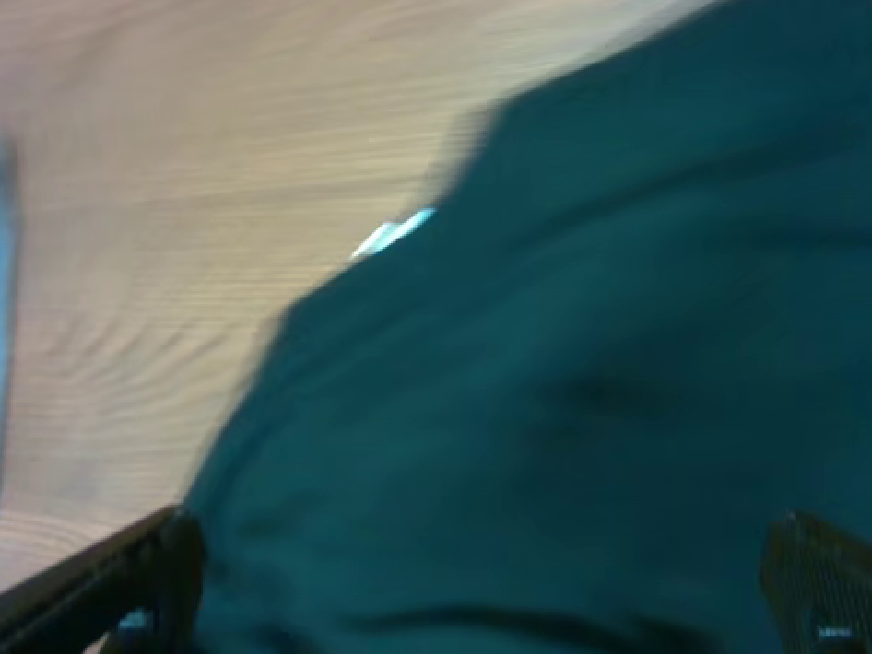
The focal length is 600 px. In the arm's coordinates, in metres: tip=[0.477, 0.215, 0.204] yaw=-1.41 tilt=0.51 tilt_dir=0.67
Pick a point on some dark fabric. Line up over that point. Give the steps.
Dark fabric: pixel (718, 315)
Where the gripper would land: (595, 396)
Error right in the picture ≈ 0.056 m
Error up in the picture ≈ 0.041 m
Picture right, in the arm's axes = (cos(yaw), sin(yaw)) = (cos(-1.41), sin(-1.41)) = (0.160, -0.987)
Picture up, in the arm's axes = (-sin(yaw), cos(yaw)) = (0.987, 0.160)
Move = error right × picture right + error up × picture up = 0.056 × (0.160, -0.987) + 0.041 × (0.987, 0.160) = (0.049, -0.049) m
Goal = tip + move = (0.477, 0.215) + (0.049, -0.049) = (0.526, 0.166) m
Distance to move = √(0.049² + (-0.049)²) = 0.069 m
Lined up already (within 0.02 m)? 0.069 ≥ 0.02, so no
